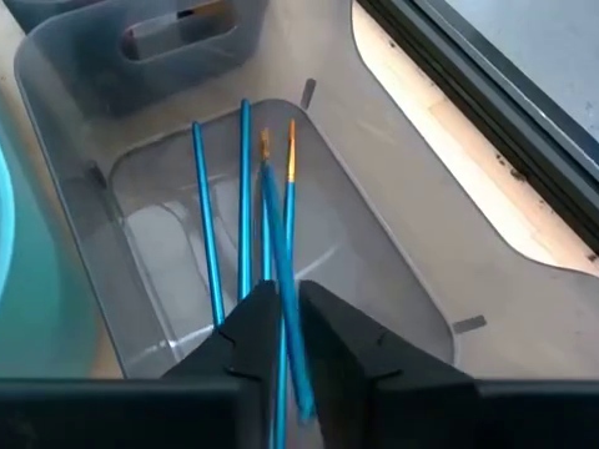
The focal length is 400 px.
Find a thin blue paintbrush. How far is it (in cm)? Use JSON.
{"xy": [282, 267], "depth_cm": 19.5}
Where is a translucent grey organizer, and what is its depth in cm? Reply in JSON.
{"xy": [135, 67], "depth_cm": 19.3}
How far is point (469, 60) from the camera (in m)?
0.243
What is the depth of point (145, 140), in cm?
23.0
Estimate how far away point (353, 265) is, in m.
0.205
